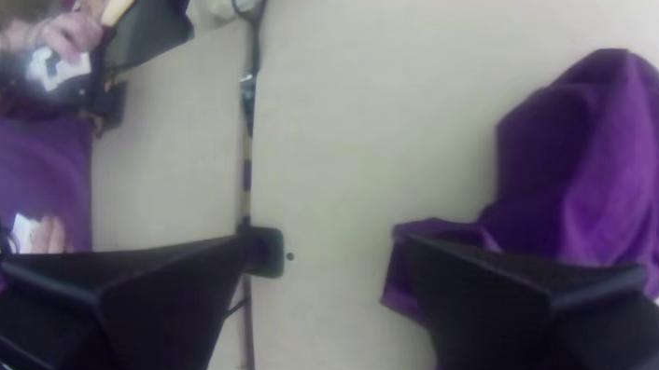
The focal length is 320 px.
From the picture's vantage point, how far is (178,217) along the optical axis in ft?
1.139

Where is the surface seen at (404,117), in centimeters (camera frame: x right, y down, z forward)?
(5.8, -5.2, 24.1)

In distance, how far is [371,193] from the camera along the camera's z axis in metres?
0.250

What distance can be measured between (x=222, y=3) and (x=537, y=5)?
143.0 cm

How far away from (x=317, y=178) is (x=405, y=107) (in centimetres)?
9.3

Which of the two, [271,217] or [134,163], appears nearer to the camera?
[271,217]

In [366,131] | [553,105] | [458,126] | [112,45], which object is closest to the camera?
[553,105]

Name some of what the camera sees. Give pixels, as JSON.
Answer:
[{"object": "crumpled shirt", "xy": [594, 172]}]

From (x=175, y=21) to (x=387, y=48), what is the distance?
167.3cm

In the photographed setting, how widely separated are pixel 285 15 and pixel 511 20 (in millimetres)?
219

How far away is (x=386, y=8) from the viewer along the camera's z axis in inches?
9.85

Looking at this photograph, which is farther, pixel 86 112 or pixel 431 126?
pixel 86 112

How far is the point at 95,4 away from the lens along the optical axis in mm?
1195

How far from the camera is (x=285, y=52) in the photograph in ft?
0.959

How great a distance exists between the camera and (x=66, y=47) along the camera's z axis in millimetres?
238

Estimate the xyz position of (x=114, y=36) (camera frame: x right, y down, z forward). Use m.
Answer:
(-1.156, -0.769, 1.292)

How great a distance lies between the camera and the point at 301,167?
277mm

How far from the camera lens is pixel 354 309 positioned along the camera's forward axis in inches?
9.84
